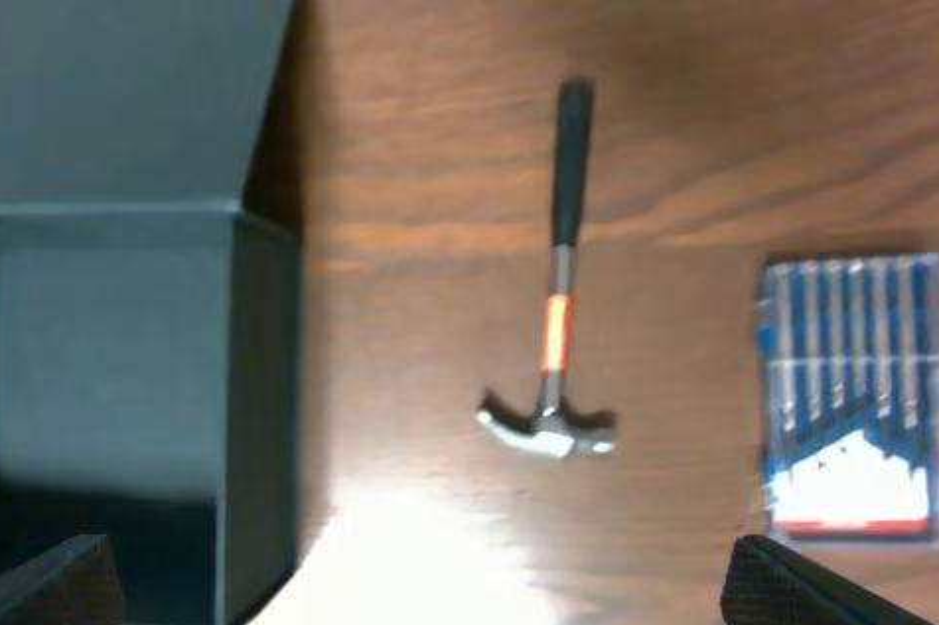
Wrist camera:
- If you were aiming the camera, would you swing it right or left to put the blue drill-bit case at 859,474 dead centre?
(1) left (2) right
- 2
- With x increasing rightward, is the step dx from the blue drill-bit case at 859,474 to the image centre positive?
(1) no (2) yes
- 1
